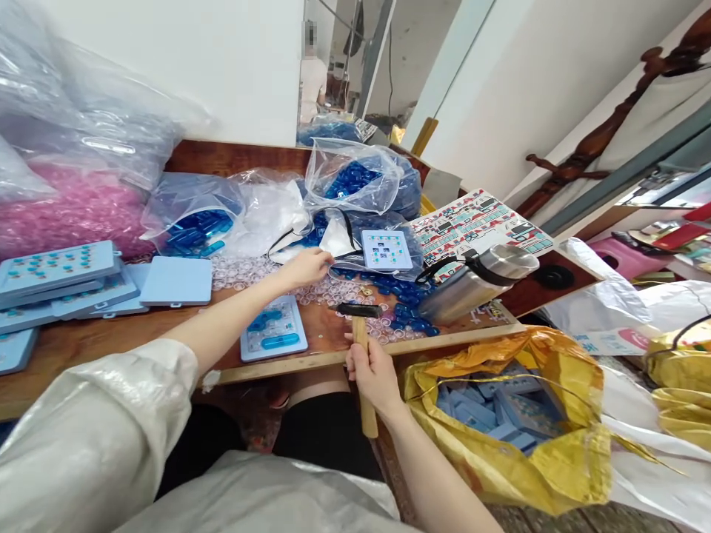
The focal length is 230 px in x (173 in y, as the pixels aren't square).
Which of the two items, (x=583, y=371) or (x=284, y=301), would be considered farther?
(x=583, y=371)

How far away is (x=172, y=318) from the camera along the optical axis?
0.367m

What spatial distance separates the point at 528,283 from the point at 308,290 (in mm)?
433

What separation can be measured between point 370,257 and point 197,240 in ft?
1.263

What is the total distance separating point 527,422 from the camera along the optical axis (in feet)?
1.784

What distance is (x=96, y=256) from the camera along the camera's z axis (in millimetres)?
328

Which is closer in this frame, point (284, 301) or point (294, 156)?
point (284, 301)

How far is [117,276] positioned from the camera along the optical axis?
36.5 cm

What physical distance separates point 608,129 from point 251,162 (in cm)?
96.8

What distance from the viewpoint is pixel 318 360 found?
367 mm

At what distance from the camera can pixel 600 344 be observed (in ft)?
3.864

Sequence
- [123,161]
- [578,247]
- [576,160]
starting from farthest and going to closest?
[578,247]
[576,160]
[123,161]

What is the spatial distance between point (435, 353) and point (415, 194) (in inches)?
18.92

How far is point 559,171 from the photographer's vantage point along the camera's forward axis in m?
0.790

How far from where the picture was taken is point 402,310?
0.484 metres

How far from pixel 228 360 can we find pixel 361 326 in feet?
0.694

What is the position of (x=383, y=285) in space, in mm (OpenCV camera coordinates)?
(59, 53, 525)

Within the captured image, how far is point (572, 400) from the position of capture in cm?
46.1

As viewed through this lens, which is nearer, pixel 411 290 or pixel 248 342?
pixel 248 342

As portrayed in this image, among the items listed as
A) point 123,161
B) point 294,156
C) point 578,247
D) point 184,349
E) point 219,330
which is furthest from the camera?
point 578,247

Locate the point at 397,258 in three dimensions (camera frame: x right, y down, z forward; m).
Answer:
(0.088, -0.022, 0.514)

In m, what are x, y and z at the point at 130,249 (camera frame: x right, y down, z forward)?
(-0.444, -0.045, 0.422)

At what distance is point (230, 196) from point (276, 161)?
30.6cm
